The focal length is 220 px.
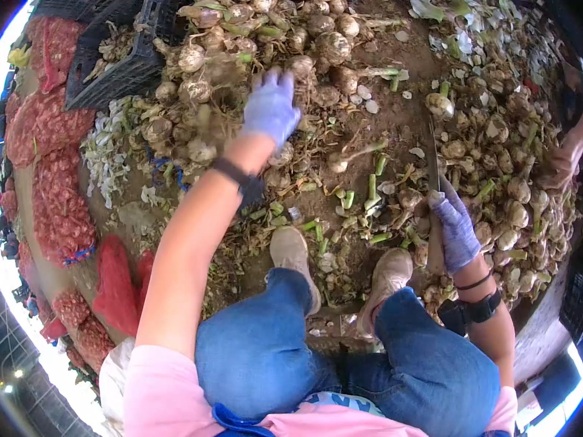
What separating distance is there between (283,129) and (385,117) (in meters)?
0.267

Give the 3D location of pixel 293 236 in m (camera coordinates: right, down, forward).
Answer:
(0.005, 0.043, 0.531)

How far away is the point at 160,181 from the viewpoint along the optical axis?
62.0cm

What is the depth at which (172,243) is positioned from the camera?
23.2 cm

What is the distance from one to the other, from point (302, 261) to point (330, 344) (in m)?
0.209

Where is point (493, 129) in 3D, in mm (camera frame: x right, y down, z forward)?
(407, -178, 281)

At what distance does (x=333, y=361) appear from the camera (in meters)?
0.391

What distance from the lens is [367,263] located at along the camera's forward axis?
54.5cm

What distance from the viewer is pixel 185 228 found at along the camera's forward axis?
0.244 m

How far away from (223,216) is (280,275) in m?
0.199

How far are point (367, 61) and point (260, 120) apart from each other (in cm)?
31.2

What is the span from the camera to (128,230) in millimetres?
717

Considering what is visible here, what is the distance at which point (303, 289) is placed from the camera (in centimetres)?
44.6

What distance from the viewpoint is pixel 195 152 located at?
0.409m

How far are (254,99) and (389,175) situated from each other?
33.1cm

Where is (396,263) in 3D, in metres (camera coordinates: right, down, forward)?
(0.249, 0.109, 0.483)

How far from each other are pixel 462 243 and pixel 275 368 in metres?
0.263

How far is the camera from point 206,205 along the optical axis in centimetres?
25.6
